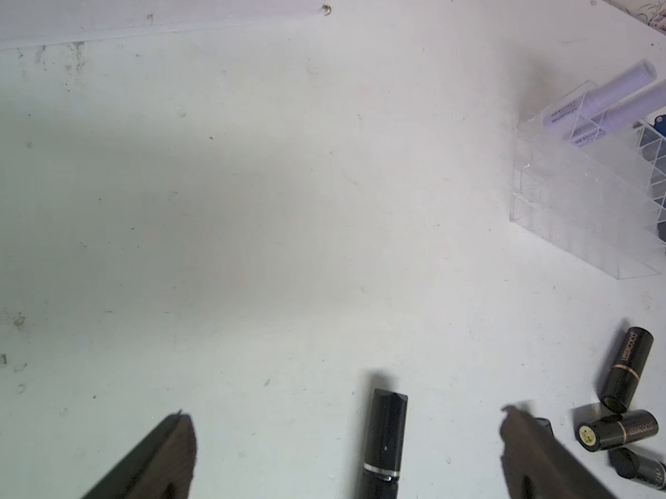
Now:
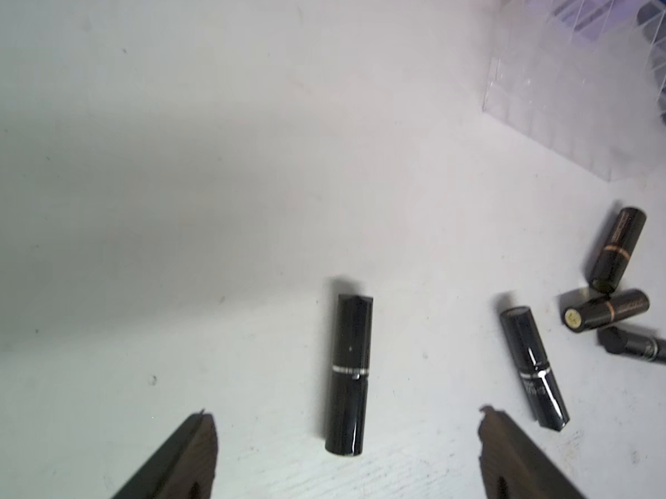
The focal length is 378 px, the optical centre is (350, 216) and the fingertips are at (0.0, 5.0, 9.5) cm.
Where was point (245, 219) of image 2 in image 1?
[295, 304]
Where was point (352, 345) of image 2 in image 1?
[387, 445]
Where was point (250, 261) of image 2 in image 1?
[296, 346]
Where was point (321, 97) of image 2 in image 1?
[371, 194]
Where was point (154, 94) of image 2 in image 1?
[231, 179]
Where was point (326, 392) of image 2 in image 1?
[355, 491]
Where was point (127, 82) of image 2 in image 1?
[209, 165]
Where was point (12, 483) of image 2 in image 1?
out of view
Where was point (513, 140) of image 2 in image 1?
[536, 249]
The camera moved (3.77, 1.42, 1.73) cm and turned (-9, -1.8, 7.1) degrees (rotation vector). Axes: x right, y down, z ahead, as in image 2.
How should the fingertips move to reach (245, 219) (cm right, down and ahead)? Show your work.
Same point in image 1: (295, 304)
Lens distortion: small
Corrected for the turn = (295, 304) rotated by (9, 1.8, -7.1) degrees = (316, 248)
Parallax in x = 316 - 245 = 71 px
Pixels from centre = 316 - 350 = -34 px
Depth = (focal length * move right - pixels from centre * move ahead) / parallax = (378 * 3.77 - (-34) * 1.73) / 71 = (1425.06 - (-58.82)) / 71 = 1483.88 / 71 = 20.9 cm
Right of the camera = (x - centre x) * depth / focal length = (245 - 350) * 20.9 / 378 = -5.8 cm
Down from the camera = (y - centre y) * depth / focal length = (219 - 216) * 20.9 / 378 = 0.2 cm
Offset = (right, down, depth) - fingertips = (-5.8, 0.2, 20.9) - (0.0, 5.0, 9.5) = (-5.8, -4.8, 11.4) cm
Between the fingers? no
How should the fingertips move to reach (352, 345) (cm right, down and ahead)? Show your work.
Same point in image 1: (387, 445)
Lens distortion: small
Corrected for the turn = (387, 445) rotated by (9, 1.8, -7.1) degrees = (418, 365)
Parallax in x = 418 - 352 = 66 px
Pixels from centre = 418 - 350 = 68 px
Depth = (focal length * move right - pixels from centre * move ahead) / parallax = (378 * 3.77 - 68 * 1.73) / 66 = (1425.06 - 117.64) / 66 = 1307.42 / 66 = 19.8 cm
Right of the camera: about 0.1 cm
Down from the camera: about 6.3 cm
Offset = (right, down, depth) - fingertips = (0.1, 6.3, 19.8) - (0.0, 5.0, 9.5) = (0.1, 1.3, 10.3) cm
Between the fingers? no
